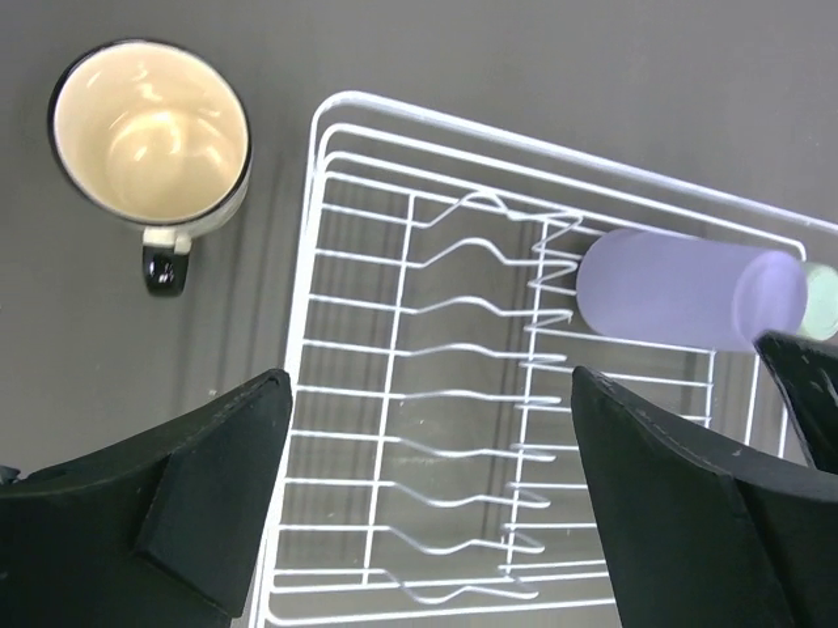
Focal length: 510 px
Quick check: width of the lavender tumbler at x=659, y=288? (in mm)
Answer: 66
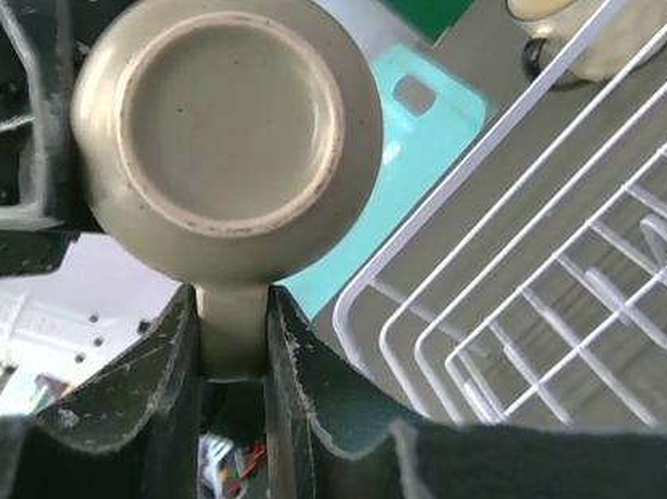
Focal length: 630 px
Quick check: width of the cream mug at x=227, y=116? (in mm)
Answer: 56
